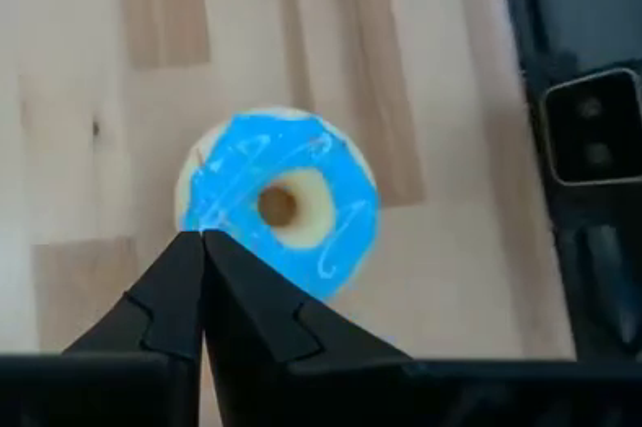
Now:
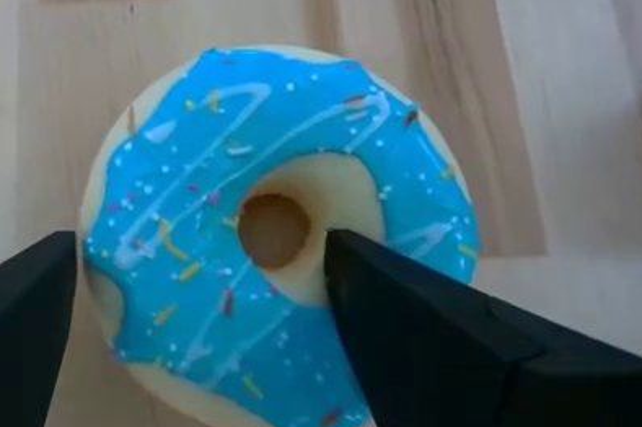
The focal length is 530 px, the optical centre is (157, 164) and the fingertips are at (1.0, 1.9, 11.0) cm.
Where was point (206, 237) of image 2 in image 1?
[244, 216]
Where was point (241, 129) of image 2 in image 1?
[257, 160]
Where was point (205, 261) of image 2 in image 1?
[244, 224]
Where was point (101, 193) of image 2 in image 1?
[188, 197]
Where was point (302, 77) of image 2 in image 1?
[286, 129]
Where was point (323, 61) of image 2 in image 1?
[296, 118]
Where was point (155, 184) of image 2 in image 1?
[216, 192]
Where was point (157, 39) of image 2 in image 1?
[202, 88]
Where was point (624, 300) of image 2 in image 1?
[467, 229]
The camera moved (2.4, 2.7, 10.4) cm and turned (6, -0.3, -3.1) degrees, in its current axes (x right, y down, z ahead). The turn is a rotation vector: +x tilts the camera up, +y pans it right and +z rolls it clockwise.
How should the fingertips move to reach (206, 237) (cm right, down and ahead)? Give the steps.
Same point in image 1: (244, 216)
Lens distortion: too large to triangulate
Estimated depth ≈ 10.4 cm
Right of the camera = (x - centre x) · depth / focal length = (206 - 157) · 10.4 / 530 = 1.0 cm
Down from the camera = (y - centre y) · depth / focal length = (237 - 164) · 10.4 / 530 = 1.4 cm
Offset = (right, down, depth) - fingertips = (1.0, 1.4, 10.4) - (1.0, 1.9, 11.0) = (0.0, -0.5, -0.6) cm
Would the fingertips close on that exact spot? yes
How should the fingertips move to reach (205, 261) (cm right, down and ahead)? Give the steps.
Same point in image 1: (244, 224)
Lens distortion: small
Corrected for the turn = (244, 224) rotated by (-6, 0.3, 3.1) degrees = (243, 286)
Shift in x = 243 - 205 = 38 px
Pixels from centre = 243 - 157 = 86 px
Depth = (focal length · move right - pixels from centre · move ahead) / shift = (530 · 2.4 - 86 · 10.4) / 38 = (1272 - 894.4) / 38 = 377.6 / 38 = 9.9 cm
Right of the camera = (x - centre x) · depth / focal length = (205 - 157) · 9.9 / 530 = 0.9 cm
Down from the camera = (y - centre y) · depth / focal length = (261 - 164) · 9.9 / 530 = 1.8 cm
Offset = (right, down, depth) - fingertips = (0.9, 1.8, 9.9) - (1.0, 1.9, 11.0) = (-0.1, -0.1, -1.1) cm
Would the fingertips close on that exact spot? yes
